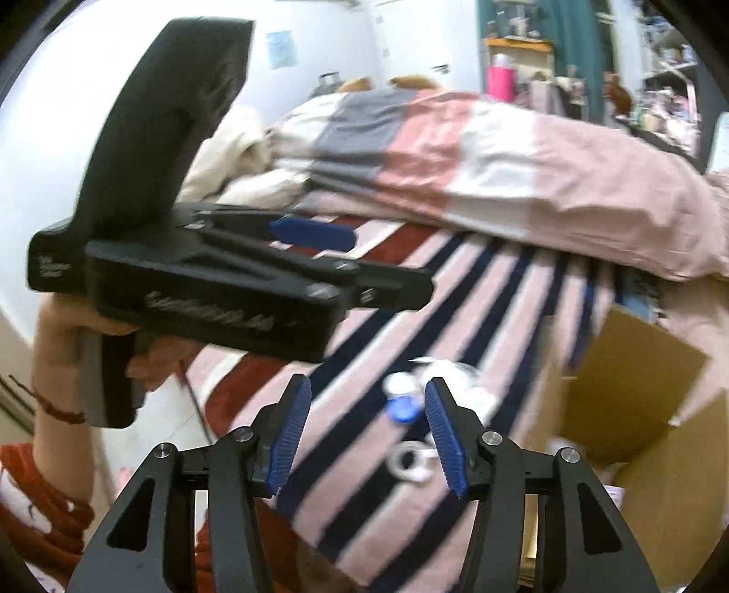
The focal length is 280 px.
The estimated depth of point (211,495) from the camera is 5.1 cm.
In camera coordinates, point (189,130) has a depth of 7.4 cm.
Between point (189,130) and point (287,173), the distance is 63.0 cm.
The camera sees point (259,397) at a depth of 32.1 cm.
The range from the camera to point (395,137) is 53.1 cm.
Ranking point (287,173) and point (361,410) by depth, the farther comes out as point (287,173).
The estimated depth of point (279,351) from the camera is 8.3 cm.
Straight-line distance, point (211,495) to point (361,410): 25.9 cm.
